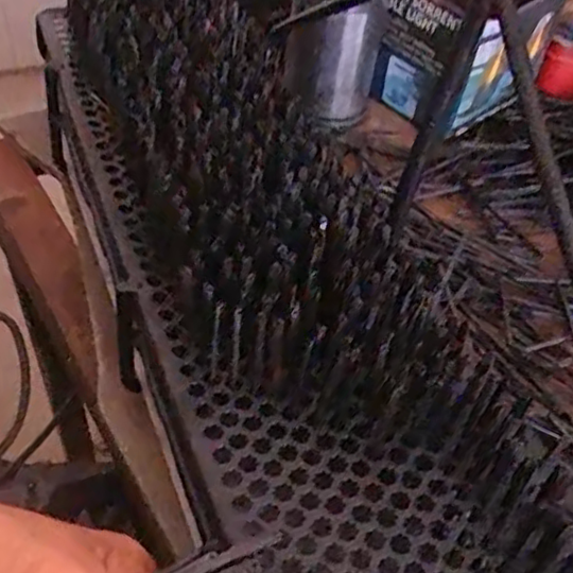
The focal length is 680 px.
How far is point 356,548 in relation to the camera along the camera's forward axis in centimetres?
25.4

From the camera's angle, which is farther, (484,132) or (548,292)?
(484,132)

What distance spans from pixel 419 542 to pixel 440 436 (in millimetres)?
48

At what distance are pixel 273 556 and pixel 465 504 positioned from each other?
0.273ft

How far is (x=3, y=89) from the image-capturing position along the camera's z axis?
5.008 ft

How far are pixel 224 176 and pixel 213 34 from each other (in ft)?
0.470

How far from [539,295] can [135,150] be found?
28.6 centimetres

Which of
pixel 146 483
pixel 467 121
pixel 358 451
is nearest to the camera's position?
pixel 358 451

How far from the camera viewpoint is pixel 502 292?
0.482m

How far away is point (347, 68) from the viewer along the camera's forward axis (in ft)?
1.992

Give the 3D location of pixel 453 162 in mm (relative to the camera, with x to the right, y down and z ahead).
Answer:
(141, -102, 591)

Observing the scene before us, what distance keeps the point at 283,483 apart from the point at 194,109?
0.219m

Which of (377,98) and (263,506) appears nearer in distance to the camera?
(263,506)

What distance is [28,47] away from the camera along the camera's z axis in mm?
1543

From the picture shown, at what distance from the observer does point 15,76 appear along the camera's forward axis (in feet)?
4.995

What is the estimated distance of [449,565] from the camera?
0.253 m

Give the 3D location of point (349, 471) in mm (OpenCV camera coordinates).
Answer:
(26, 77, 278)

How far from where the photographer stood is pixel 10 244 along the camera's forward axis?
0.511 meters

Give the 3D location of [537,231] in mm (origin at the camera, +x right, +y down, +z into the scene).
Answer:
(197, -42, 542)

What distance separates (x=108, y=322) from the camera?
1.405ft

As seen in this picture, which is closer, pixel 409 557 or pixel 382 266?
pixel 409 557

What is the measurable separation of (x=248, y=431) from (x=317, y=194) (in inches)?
5.08

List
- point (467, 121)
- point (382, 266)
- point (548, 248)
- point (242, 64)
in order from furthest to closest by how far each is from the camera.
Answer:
point (467, 121), point (548, 248), point (242, 64), point (382, 266)
